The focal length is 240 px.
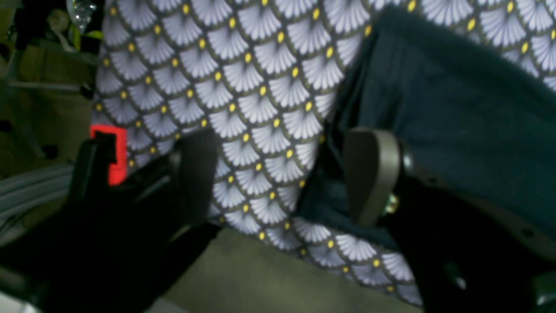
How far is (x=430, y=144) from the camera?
0.548ft

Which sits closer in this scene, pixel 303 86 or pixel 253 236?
pixel 303 86

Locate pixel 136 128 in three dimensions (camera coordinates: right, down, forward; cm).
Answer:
(-13.2, -2.8, 21.2)

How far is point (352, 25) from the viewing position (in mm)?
162

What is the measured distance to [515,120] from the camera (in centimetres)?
15.4

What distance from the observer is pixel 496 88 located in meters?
0.152

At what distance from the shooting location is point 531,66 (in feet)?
0.480

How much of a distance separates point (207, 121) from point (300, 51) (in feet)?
0.306

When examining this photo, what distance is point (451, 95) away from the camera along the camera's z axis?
0.519 feet

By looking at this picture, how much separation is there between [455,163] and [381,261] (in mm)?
94

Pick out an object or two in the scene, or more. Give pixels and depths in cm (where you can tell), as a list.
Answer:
- tablecloth [260, 87]: 18.5 cm
- floor [260, 278]

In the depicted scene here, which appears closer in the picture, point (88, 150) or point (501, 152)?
point (501, 152)

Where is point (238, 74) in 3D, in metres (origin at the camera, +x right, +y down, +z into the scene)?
(-0.035, -0.067, 0.186)

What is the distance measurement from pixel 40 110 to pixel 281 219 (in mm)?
1559

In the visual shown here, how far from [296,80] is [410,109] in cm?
8.3

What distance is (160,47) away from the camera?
7.56 inches

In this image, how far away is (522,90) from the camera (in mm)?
150

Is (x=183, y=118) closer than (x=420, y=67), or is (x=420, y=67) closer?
(x=420, y=67)
